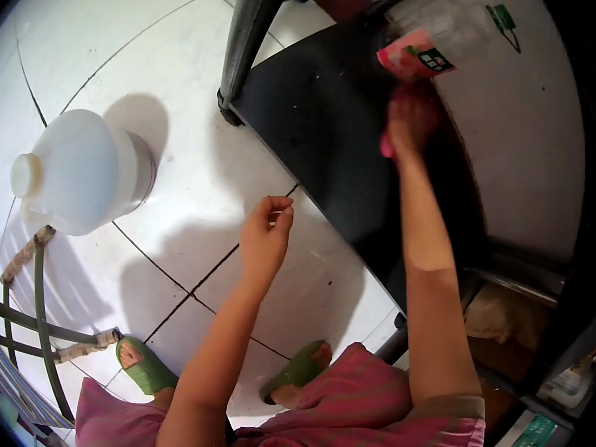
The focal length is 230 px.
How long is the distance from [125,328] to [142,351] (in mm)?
66

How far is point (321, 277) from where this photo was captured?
53.8cm

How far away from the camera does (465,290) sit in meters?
0.68

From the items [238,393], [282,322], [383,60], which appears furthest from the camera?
[238,393]

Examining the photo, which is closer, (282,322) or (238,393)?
(282,322)

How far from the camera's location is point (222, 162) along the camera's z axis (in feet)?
1.33

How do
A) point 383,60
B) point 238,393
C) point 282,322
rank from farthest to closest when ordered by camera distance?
1. point 238,393
2. point 282,322
3. point 383,60

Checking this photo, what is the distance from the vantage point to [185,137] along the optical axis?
1.206ft

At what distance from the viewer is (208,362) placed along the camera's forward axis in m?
0.23

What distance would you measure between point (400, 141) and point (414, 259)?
20.1 centimetres

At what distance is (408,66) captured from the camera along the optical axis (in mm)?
302

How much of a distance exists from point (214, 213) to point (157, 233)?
12.2 centimetres

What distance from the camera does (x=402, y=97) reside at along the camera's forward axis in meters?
0.37

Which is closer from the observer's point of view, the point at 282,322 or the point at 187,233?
the point at 187,233

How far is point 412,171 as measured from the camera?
13.40 inches

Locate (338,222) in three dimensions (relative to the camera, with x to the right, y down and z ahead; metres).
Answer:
(0.071, -0.002, 0.403)

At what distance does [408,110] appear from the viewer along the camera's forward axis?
0.36m

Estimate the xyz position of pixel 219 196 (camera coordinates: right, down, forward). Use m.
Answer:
(-0.147, -0.050, 0.412)

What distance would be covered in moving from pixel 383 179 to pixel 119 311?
0.62 m

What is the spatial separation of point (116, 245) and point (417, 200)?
21.84 inches

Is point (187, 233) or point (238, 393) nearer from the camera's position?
point (187, 233)

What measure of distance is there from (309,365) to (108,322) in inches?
20.16

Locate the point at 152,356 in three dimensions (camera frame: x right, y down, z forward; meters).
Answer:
(-0.347, 0.321, 0.402)
